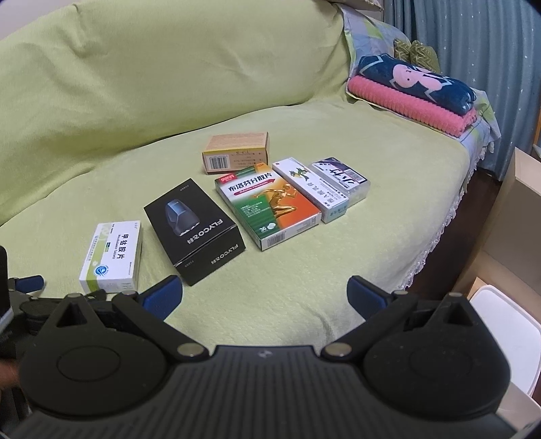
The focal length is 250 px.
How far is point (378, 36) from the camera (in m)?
0.900
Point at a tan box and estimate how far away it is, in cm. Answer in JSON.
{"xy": [237, 152], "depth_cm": 39.5}
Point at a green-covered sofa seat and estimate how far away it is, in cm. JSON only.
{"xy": [304, 287], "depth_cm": 25.9}
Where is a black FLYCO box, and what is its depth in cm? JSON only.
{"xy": [194, 230], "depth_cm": 26.4}
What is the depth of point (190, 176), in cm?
42.7
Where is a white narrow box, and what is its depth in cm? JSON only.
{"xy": [311, 189], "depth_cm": 32.8}
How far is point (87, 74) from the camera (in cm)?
41.6
